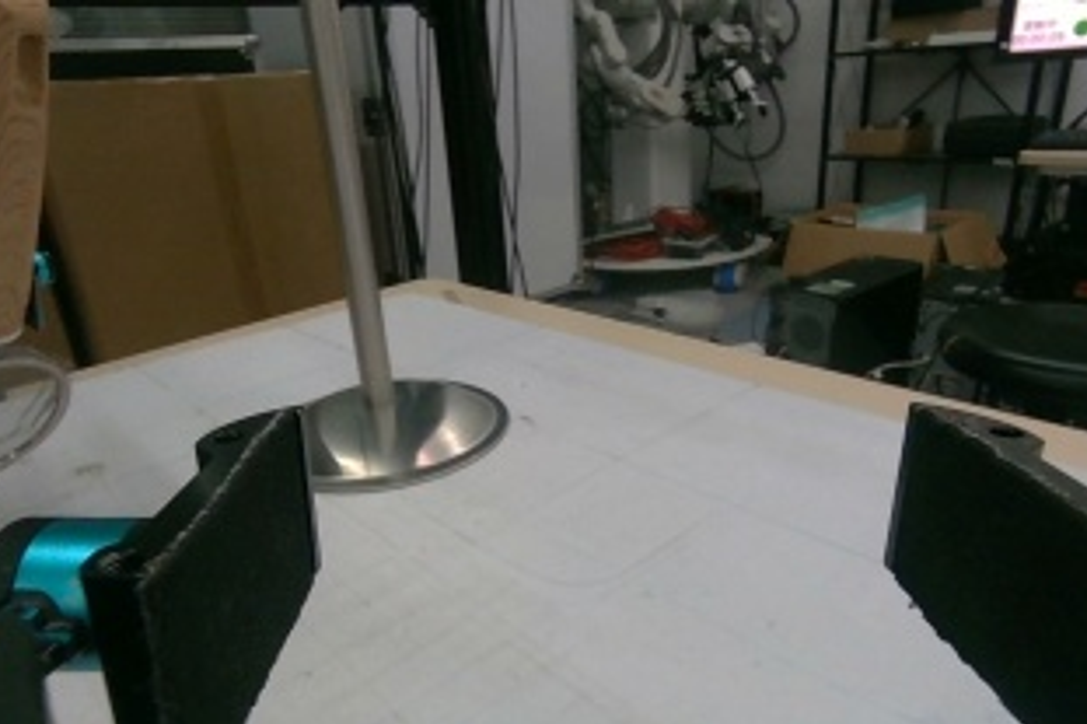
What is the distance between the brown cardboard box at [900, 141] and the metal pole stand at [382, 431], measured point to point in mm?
3145 mm

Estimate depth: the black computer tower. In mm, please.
1697 mm

